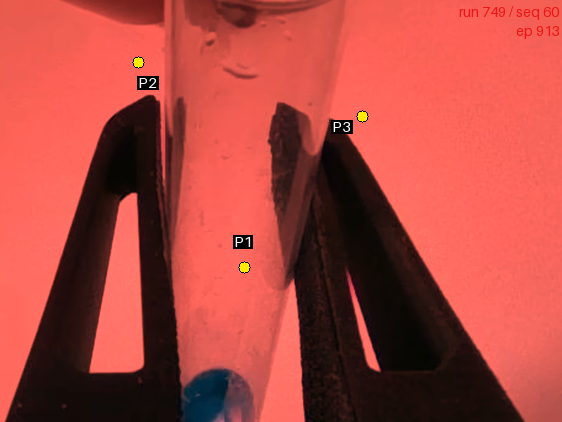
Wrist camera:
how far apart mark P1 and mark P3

191 millimeters

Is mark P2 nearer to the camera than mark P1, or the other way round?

Mark P1

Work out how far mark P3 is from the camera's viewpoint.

297 millimeters

